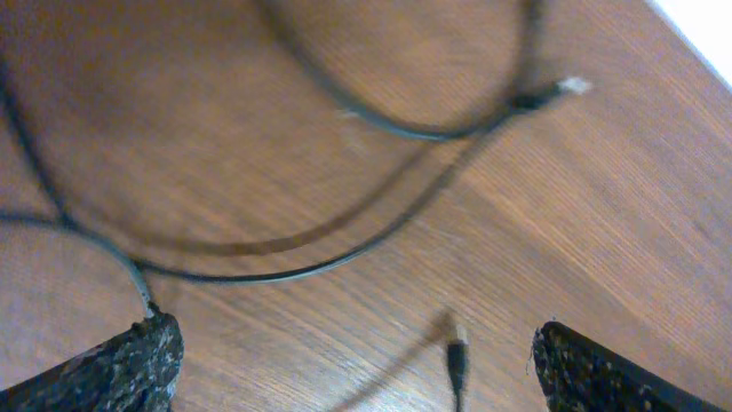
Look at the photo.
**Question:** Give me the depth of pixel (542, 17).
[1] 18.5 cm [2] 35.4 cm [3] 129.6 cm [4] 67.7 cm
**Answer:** [1] 18.5 cm

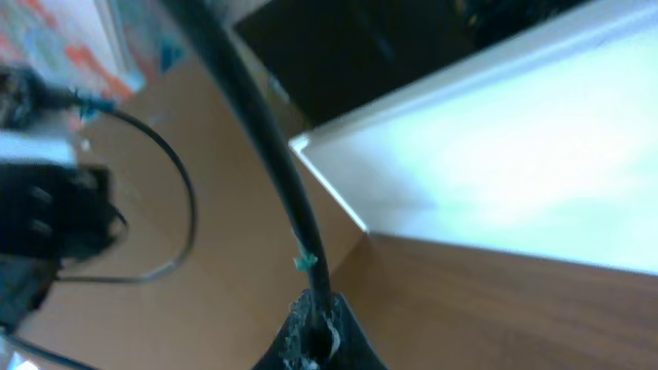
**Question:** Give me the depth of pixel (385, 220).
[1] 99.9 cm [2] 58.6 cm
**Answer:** [1] 99.9 cm

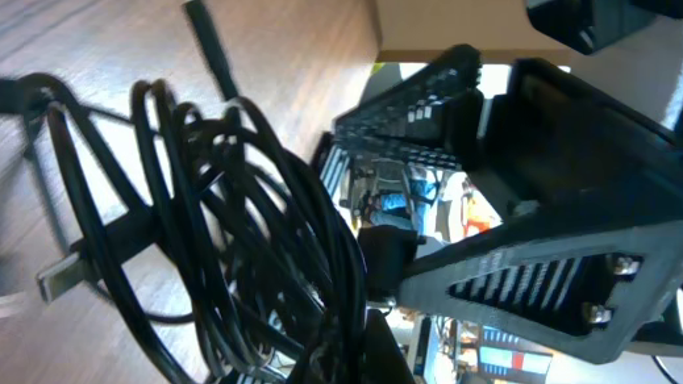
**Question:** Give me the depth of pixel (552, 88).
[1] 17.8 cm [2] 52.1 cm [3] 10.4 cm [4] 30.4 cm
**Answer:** [1] 17.8 cm

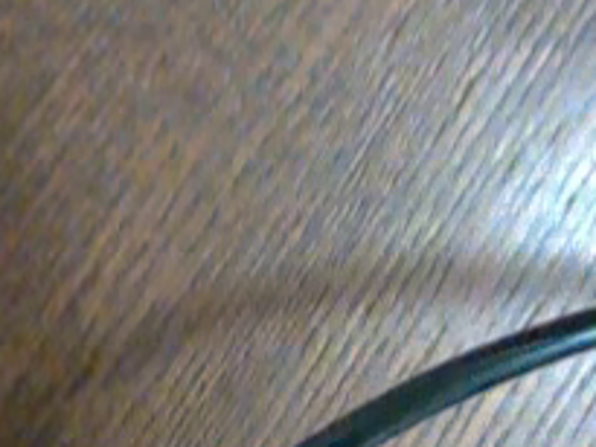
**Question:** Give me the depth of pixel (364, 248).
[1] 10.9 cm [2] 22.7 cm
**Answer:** [1] 10.9 cm

